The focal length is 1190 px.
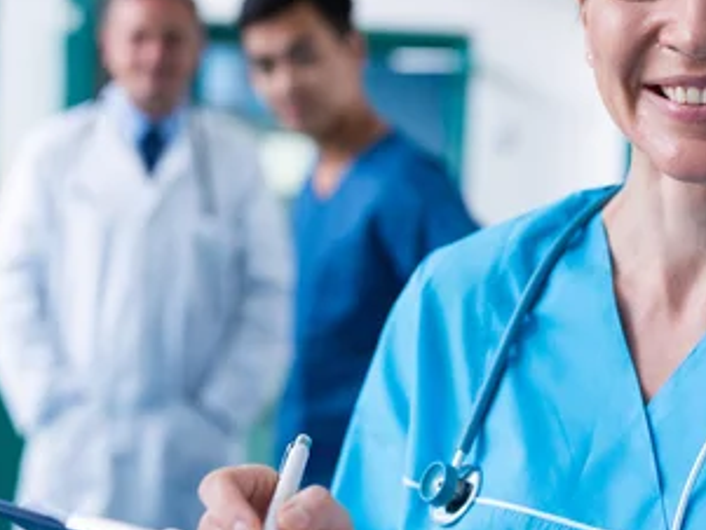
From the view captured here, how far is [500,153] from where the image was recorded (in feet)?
18.1

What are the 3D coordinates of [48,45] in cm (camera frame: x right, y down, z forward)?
(-72, -52, 282)

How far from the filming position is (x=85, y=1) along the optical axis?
281cm

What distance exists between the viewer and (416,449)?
2.92 ft

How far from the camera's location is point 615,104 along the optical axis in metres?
0.80

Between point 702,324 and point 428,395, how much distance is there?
0.21m

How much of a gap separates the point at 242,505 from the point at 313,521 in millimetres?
45

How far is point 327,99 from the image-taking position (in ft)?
6.57

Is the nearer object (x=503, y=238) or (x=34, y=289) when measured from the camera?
(x=503, y=238)

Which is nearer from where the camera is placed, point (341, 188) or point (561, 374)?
point (561, 374)

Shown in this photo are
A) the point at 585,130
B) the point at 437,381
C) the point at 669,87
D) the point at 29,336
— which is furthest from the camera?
the point at 585,130

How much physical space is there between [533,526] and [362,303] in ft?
3.73

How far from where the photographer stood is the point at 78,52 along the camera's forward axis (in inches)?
112

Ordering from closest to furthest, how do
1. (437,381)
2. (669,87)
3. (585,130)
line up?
(669,87), (437,381), (585,130)

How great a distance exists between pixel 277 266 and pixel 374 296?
209 mm

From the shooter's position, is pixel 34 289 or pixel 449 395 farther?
pixel 34 289

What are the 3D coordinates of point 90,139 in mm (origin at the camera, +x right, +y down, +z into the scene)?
(-452, -216, 2061)

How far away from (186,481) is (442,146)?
3.75 m

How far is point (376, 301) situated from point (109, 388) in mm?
460

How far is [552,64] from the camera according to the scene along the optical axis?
17.0ft

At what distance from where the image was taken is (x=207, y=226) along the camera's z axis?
2.01 meters

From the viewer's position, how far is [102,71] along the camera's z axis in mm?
2978

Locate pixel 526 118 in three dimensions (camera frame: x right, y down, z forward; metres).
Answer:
(0.78, -0.66, 5.34)
